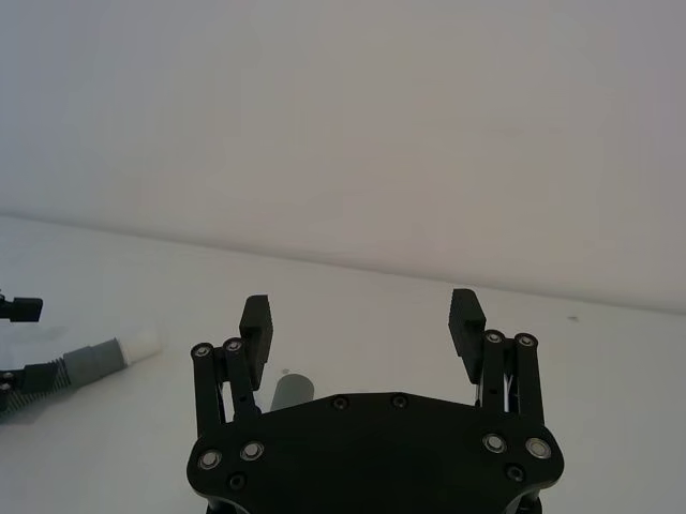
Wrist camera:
For pixel 598,226 and pixel 415,377, whose distance to the camera is larger?
Answer:
pixel 598,226
How far into the scene is pixel 344,103, counting from the camera, in meters? Number only.
Answer:
0.408
Estimate how far from the lens pixel 428,177 is. Give it in meters. Number only.
Answer:
0.427
Pixel 235,484 — depth, in meters? Number only.
Answer:
0.099
Pixel 580,274: less than 0.73 m from camera? (yes/no)
Answer:
Yes
What is the depth value of pixel 455,164, in meters? Number only.
Answer:
0.414
